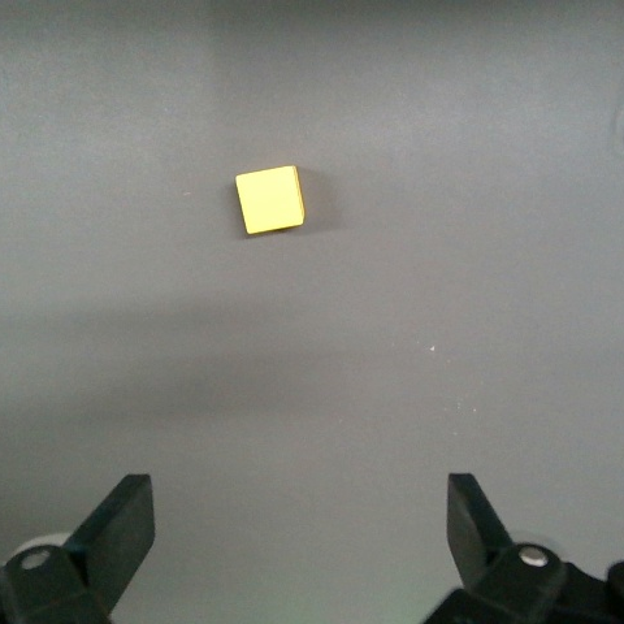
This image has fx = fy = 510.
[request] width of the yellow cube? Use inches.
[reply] 2.0 in
